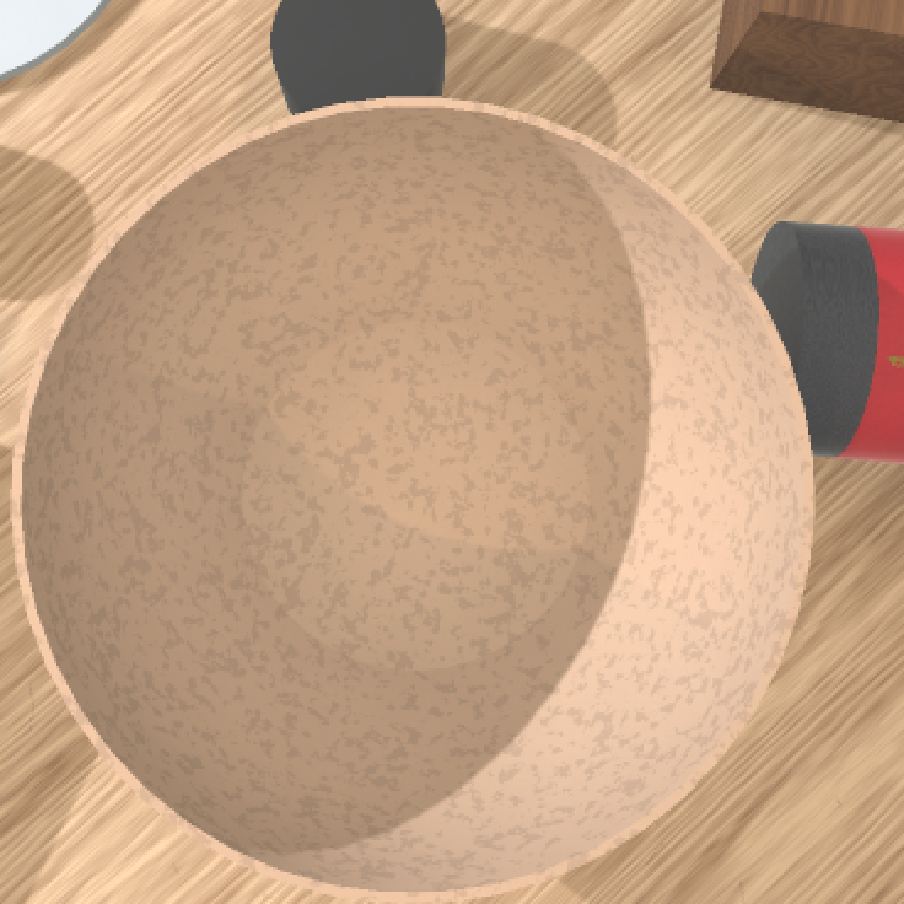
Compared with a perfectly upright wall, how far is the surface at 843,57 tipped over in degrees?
About 0 degrees.

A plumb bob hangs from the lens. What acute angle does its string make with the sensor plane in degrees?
About 87 degrees.

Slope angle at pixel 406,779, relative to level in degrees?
About 60 degrees.

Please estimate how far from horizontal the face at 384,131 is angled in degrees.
About 84 degrees.

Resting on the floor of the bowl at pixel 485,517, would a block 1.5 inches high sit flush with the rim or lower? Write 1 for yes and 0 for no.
1

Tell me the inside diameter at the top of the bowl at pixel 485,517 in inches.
About 5.5 inches.

